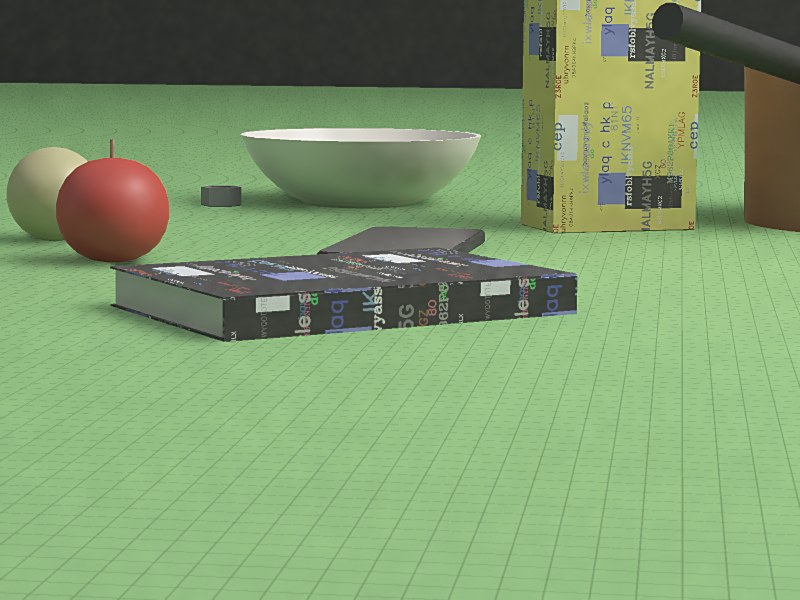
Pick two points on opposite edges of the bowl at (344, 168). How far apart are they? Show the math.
Physical size ≈ 14.6 cm
Edge pixels: (259, 168), (462, 168)
Size in pixels = 462 − 259 = 203 px
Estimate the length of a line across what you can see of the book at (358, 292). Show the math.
Physical size ≈ 21.5 cm
Edge pixels: (115, 307), (576, 280)
Size in pixels = √((576 − 115)² + (307 − 280)²) = 462 px
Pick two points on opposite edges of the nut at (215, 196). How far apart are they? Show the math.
Physical size ≈ 2.9 cm
Edge pixels: (201, 196), (241, 196)
Size in pixels = 241 − 201 = 40 px
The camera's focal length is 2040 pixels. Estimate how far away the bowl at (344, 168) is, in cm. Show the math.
Distance = focal length × physical size ÷ size in pixels = 2040 × 14.6 ÷ 203 = 146.7 cm
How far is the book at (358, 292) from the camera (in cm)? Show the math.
Distance = focal length × physical size ÷ size in pixels = 2040 × 21.5 ÷ 462 = 94.9 cm
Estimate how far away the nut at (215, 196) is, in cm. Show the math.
Distance = focal length × physical size ÷ size in pixels = 2040 × 2.9 ÷ 40 = 147.9 cm
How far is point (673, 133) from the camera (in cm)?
132.1
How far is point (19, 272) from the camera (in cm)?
108.6
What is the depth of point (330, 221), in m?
1.37
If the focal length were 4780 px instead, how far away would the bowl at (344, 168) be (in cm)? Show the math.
Distance = focal length × physical size ÷ size in pixels = 4780 × 14.6 ÷ 203 = 343.8 cm
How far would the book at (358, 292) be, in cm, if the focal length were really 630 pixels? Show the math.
Distance = focal length × physical size ÷ size in pixels = 630 × 21.5 ÷ 462 = 29.3 cm
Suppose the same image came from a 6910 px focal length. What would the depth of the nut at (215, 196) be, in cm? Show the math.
Distance = focal length × physical size ÷ size in pixels = 6910 × 2.9 ÷ 40 = 501.0 cm
